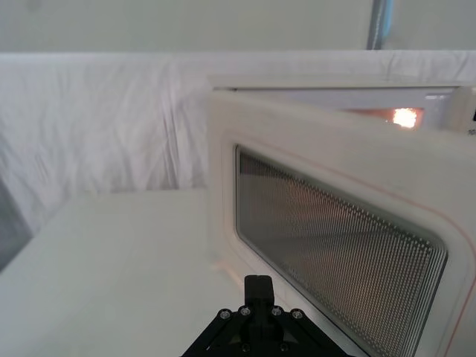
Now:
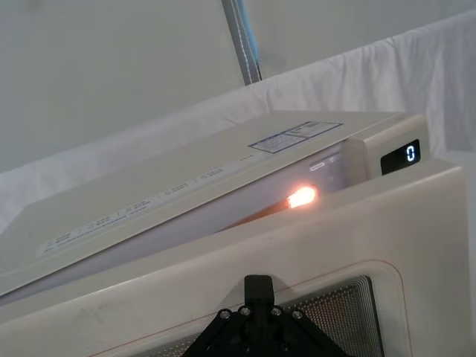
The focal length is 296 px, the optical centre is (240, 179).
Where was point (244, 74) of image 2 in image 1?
[368, 44]
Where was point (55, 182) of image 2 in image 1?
[219, 71]
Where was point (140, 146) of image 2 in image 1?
[283, 67]
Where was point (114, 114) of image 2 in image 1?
[256, 43]
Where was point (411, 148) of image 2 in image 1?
out of view
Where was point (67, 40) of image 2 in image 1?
out of view
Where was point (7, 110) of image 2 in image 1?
[186, 15]
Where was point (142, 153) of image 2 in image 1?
[282, 73]
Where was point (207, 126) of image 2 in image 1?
[335, 71]
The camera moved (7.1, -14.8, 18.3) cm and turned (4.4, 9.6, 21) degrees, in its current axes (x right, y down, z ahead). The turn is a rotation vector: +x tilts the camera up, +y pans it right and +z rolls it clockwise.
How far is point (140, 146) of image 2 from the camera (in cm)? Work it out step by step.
Match in image 1: (283, 67)
Lens distortion: small
Without the rotation = (283, 67) rotated by (-4.4, -9.6, -21) degrees = (196, 93)
Parallax in x = 196 - 140 = 56 px
Pixels from centre = 196 - 240 = -44 px
Depth = (focal length * move right - pixels from centre * move ahead) / parallax = (296 * 7.1 - (-44) * 18.3) / 56 = (2101.6 - (-805.2)) / 56 = 2906.8 / 56 = 51.9 cm
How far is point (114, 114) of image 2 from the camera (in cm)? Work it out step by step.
Match in image 1: (256, 43)
Lens distortion: small
Without the rotation = (256, 43) rotated by (-4.4, -9.6, -21) degrees = (162, 79)
Parallax in x = 162 - 114 = 48 px
Pixels from centre = 162 - 240 = -78 px
Depth = (focal length * move right - pixels from centre * move ahead) / parallax = (296 * 7.1 - (-78) * 18.3) / 48 = (2101.6 - (-1427.4)) / 48 = 3529 / 48 = 73.5 cm
